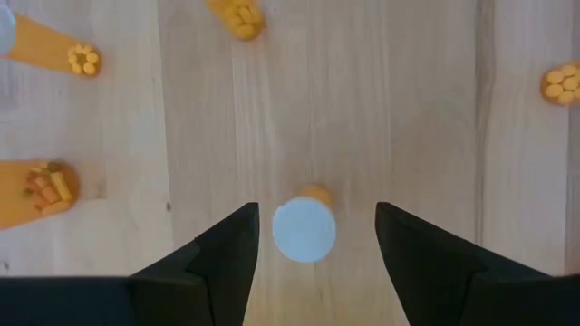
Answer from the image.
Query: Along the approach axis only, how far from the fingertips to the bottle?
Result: 6 millimeters
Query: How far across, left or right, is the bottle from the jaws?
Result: left by 5 millimeters
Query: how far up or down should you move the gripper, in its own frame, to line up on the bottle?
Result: down by 10 millimeters
